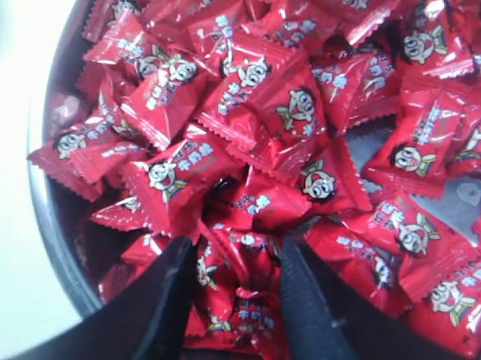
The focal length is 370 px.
[INFO] required lateral move for the red candy near (433, 250): Right.
[INFO] forward reach from the jaw tips to the red candy near (433, 250): 0.6 cm.
